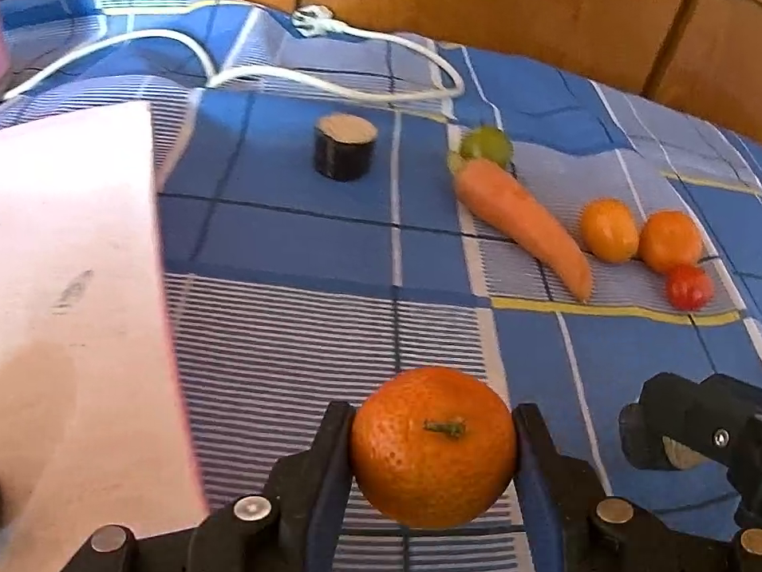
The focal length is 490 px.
Which object lies further away from the lens, the orange mandarin or the pink tray?
=> the pink tray
2 cm wide hole, the orange mandarin pass or not
True or false?
=> false
